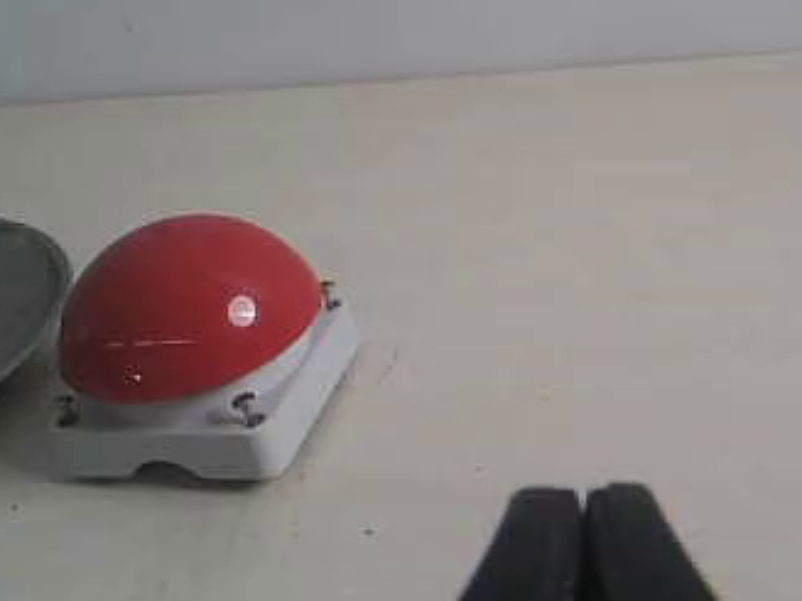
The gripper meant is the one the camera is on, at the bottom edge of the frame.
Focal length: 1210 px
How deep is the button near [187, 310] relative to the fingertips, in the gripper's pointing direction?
around 269mm
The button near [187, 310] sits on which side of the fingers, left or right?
left
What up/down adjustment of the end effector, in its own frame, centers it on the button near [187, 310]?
down 87mm
